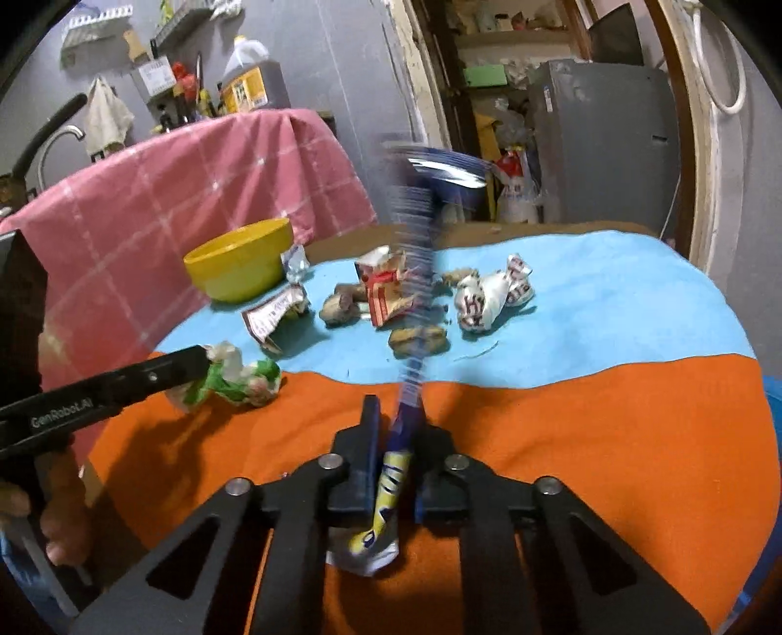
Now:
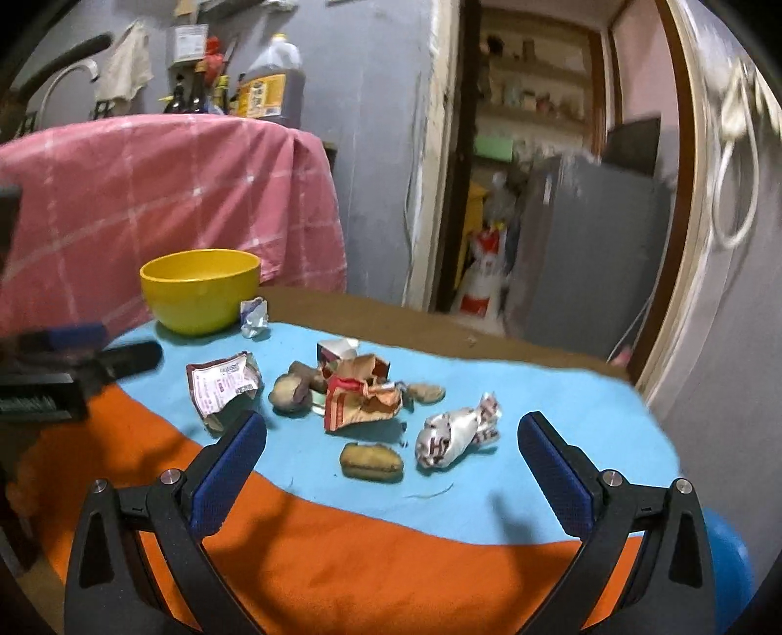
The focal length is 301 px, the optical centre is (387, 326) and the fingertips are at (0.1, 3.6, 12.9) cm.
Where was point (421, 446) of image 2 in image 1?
[458, 309]
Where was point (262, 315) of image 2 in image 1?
[301, 258]
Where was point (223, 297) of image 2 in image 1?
[263, 257]
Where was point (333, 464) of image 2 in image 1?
[384, 351]
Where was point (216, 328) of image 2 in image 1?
[264, 286]
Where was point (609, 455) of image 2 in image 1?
[648, 290]
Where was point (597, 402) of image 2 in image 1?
[625, 251]
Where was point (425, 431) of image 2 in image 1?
[459, 293]
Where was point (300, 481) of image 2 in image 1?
[356, 371]
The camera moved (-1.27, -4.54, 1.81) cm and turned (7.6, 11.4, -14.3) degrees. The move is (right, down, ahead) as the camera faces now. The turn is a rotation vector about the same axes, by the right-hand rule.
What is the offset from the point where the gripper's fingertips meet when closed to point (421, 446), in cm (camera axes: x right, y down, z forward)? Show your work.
Same point in image 1: (458, 309)
Lens distortion: too large to triangulate
Depth by eye ~ 15.3 cm
Right of the camera ~ 1.8 cm
Down from the camera ~ 6.5 cm
Offset = (right, down, depth) - fingertips = (1.8, 6.5, 15.3) - (0.1, 3.6, 12.9) = (1.7, 2.9, 2.4) cm
Between the fingers? no
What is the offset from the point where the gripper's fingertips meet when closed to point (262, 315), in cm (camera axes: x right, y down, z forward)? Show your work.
Same point in image 1: (301, 258)
Lens distortion: too large to triangulate
Depth by eye ~ 25.2 cm
Right of the camera ~ -11.1 cm
Down from the camera ~ -0.9 cm
Offset = (right, down, depth) - fingertips = (-11.1, -0.9, 25.2) - (0.1, 3.6, 12.9) = (-11.2, -4.5, 12.3) cm
Between the fingers? no
